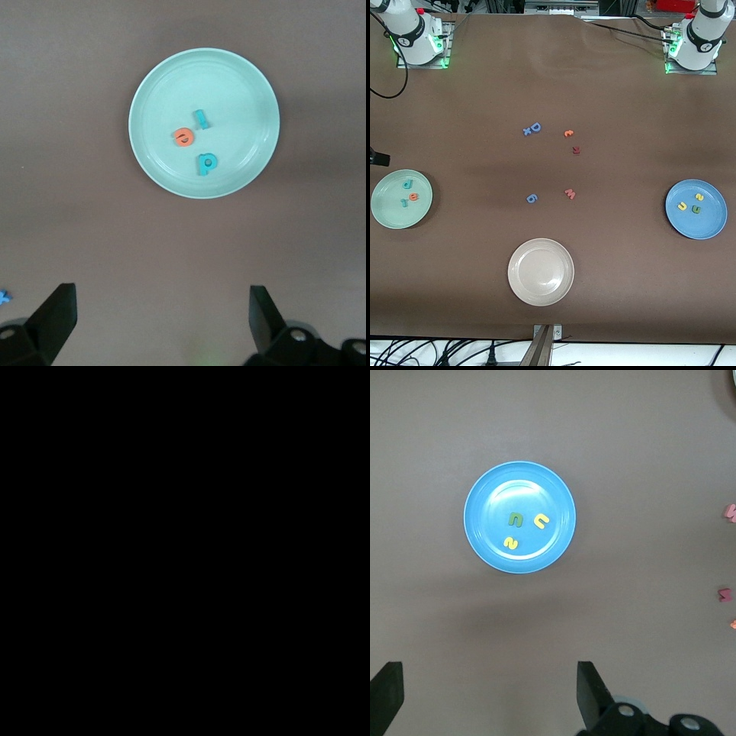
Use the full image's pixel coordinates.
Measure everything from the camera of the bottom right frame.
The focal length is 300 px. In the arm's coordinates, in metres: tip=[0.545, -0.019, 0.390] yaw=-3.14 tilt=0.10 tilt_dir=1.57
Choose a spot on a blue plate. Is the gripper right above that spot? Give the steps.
Blue plate: pixel (487, 507)
Going straight down, the gripper lands at: (504, 550)
Error right in the image ≈ -0.027 m
Error up in the image ≈ 0.079 m
Image right, in the arm's axes = (cos(yaw), sin(yaw)) = (cos(-3.14), sin(-3.14)) = (-1.000, -0.002)
Image up, in the arm's axes = (-sin(yaw), cos(yaw)) = (0.002, -1.000)
Move = error right × image right + error up × image up = -0.027 × (-1.000, -0.002) + 0.079 × (0.002, -1.000) = (0.027, -0.079) m
New position = tip + move = (0.545, -0.019) + (0.027, -0.079) = (0.572, -0.098) m
Distance to move = √(0.027² + (-0.079)²) = 0.083 m
Lined up (within 0.02 m)? 0.083 ≥ 0.02, so no
